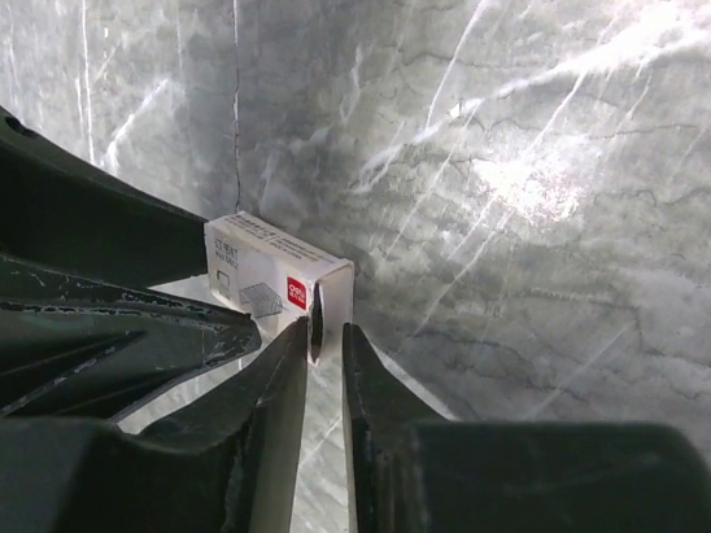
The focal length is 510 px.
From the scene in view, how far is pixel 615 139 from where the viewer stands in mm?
91

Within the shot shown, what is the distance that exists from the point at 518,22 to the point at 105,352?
126 millimetres

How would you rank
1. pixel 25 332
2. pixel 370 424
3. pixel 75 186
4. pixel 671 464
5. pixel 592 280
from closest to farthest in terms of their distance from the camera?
pixel 671 464, pixel 370 424, pixel 592 280, pixel 25 332, pixel 75 186

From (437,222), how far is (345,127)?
0.037m

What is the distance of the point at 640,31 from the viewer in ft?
0.276

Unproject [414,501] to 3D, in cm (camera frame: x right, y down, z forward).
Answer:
(0.4, 1.4, 3.1)

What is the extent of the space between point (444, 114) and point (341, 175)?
38 mm

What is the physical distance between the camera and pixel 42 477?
0.102 feet

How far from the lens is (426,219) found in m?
0.127

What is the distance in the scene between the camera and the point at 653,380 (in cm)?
9.9

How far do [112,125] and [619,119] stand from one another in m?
0.233

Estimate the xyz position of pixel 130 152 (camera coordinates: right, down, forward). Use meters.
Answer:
(-0.107, -0.054, 0.240)

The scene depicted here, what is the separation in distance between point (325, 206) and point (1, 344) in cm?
9.2

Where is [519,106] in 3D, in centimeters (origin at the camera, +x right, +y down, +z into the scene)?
(3.2, -3.2, 10.2)

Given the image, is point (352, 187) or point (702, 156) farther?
point (352, 187)

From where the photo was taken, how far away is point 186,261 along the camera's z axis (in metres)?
0.185

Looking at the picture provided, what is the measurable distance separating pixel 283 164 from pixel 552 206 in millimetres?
86

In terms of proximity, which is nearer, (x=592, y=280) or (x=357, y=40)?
(x=592, y=280)

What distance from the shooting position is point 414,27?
0.113m

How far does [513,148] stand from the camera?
105 mm

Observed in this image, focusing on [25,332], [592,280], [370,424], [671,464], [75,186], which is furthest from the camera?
[75,186]

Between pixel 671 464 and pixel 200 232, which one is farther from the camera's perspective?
pixel 200 232

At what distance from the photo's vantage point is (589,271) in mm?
101
